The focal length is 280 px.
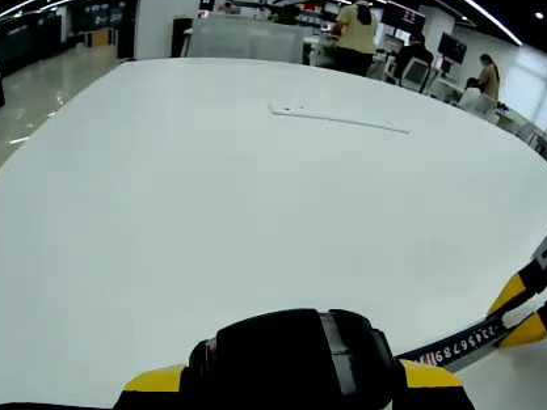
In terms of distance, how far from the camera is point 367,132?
1.487 feet

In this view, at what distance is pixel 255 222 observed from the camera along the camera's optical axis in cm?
24.3

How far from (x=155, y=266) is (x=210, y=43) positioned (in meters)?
1.132

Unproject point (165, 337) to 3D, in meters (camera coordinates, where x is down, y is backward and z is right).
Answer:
(0.080, -0.152, -0.070)

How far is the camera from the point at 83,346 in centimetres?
13.4

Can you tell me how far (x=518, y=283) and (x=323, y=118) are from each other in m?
0.399

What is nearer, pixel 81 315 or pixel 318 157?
pixel 81 315

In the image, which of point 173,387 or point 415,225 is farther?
point 415,225

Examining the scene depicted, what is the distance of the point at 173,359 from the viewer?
14.1 cm

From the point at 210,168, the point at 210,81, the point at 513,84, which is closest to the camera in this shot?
the point at 210,168

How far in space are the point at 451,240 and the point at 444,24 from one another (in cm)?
770.3

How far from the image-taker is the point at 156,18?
4.001m

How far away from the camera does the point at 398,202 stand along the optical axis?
296 mm

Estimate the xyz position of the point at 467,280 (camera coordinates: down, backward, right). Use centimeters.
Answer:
(7.0, -21.1, 18.4)

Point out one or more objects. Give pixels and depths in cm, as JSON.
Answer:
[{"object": "case", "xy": [286, 351], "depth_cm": 8.0}]

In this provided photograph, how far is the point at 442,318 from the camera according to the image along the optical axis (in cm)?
17.7

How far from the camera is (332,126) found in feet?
1.469

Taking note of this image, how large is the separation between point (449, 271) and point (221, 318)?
0.207 meters
